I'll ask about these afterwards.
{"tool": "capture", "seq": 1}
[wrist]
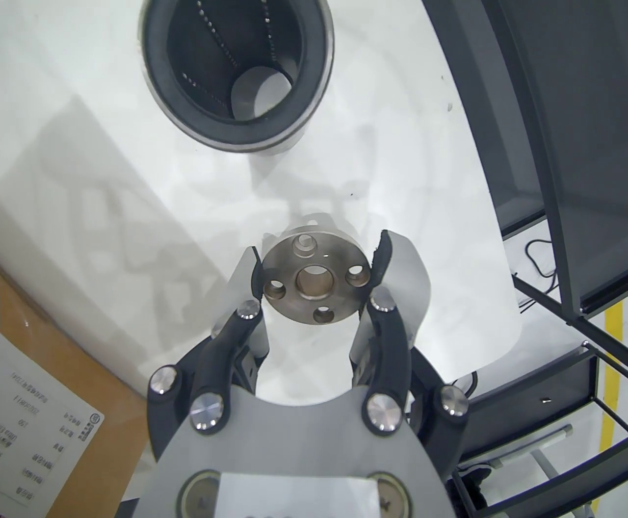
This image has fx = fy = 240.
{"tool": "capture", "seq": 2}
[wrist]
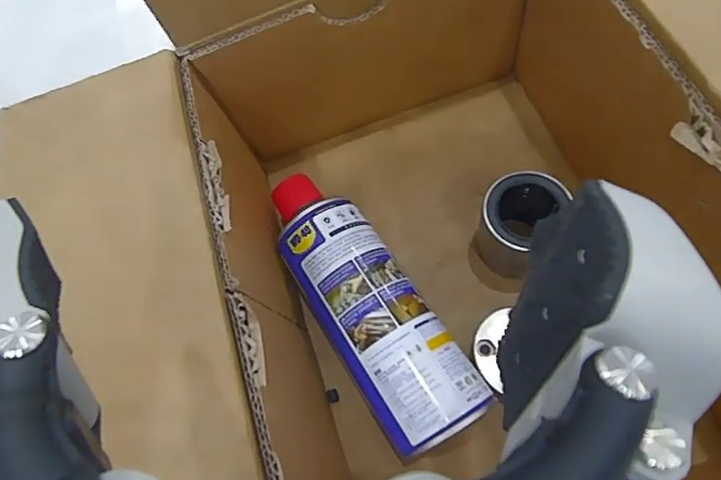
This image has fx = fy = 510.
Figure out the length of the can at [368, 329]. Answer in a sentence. I'd say 19.7 centimeters.
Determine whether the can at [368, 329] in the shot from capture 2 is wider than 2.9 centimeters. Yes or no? Yes
